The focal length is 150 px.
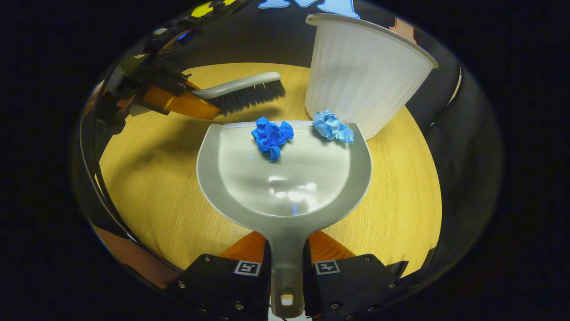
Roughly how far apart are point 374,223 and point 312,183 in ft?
0.40

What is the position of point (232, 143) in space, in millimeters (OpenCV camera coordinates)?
(-63, -45, 177)

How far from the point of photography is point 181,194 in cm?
18.0

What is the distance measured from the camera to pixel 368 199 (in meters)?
0.18

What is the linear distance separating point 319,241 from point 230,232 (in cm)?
11.3

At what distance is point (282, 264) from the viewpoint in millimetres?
92

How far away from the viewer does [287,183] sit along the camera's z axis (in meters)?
0.16

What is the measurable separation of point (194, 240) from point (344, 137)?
9.70 inches

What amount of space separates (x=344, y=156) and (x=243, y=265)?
0.17 m

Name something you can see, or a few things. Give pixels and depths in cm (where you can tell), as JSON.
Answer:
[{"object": "smooth grey dustpan", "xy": [285, 187], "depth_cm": 16.0}, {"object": "ribbed white garbage bin", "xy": [363, 76]}]

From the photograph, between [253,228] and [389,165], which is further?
[389,165]

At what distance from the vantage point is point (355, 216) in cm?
17.5

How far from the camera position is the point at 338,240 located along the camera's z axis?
161 millimetres

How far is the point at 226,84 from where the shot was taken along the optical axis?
140 mm

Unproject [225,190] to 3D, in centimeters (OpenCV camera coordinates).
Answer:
(-6.2, 2.0, 15.3)

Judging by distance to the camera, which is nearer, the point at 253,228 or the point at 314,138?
the point at 253,228

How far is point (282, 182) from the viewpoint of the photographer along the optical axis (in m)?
0.16
